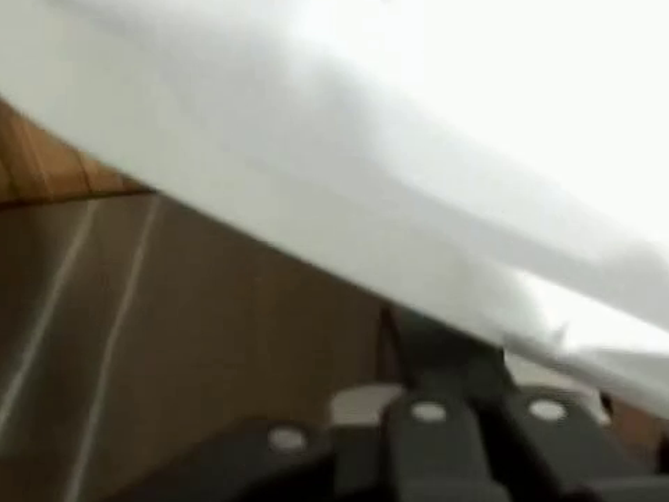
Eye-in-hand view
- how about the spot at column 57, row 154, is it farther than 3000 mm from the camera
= No
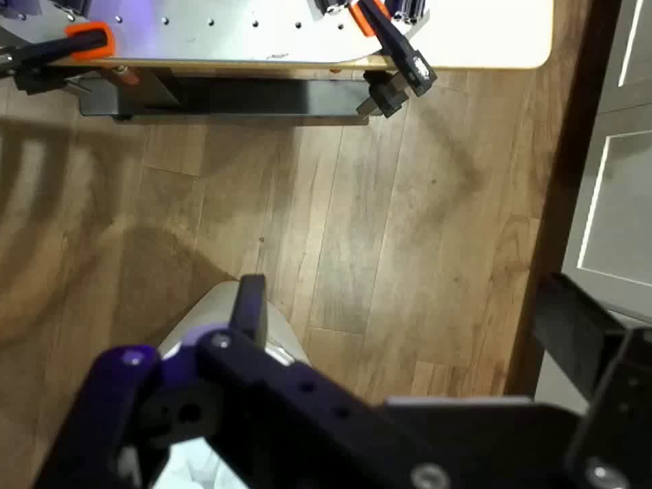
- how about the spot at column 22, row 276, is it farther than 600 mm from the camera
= Yes
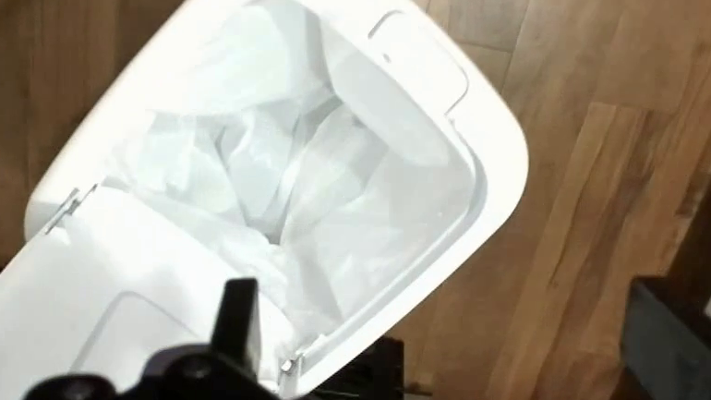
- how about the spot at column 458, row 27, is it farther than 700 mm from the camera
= Yes
